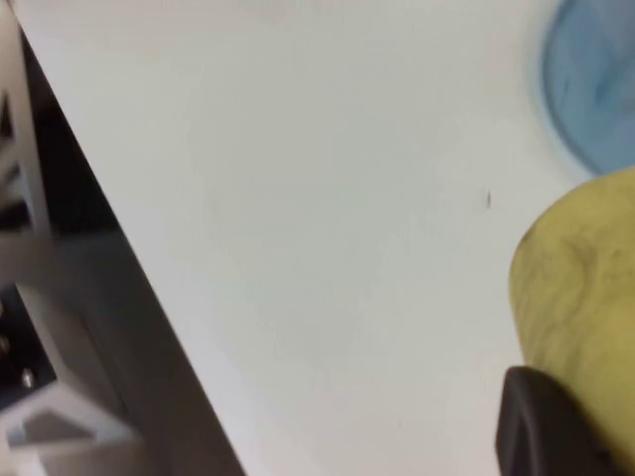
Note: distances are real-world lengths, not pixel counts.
Input: Measure the straight-line distance from the spot at column 231, row 201 to the spot at column 160, row 59.
Output: 110 mm
Input: How far back from the lens is the spot at column 120, row 198?
Output: 397 mm
Input: Please tell me the depth of the spot at column 574, row 245 as seen from the camera.
Output: 129 mm
Input: What's the depth to the spot at column 231, row 201?
Output: 383 mm
